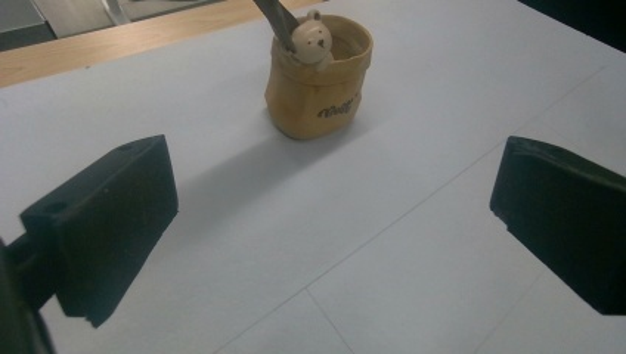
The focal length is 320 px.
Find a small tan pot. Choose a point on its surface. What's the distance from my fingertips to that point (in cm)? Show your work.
Where the fingertips would meet: at (327, 163), depth: about 10.8 cm
Small tan pot: at (312, 96), depth: about 24.3 cm
Forward = object depth - fingertip depth = 24.3 - 10.8 = 13.5 cm
Right of the fingertips: about -0.5 cm
Down from the fingertips: about -5.7 cm
Straight-line distance = sqrt(forward^2 + right^2 + down^2) = sqrt(13.5^2 + (-0.5)^2 + (-5.7)^2) = 14.7 cm
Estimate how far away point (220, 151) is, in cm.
26.8
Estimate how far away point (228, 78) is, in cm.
32.4
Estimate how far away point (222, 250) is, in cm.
21.7
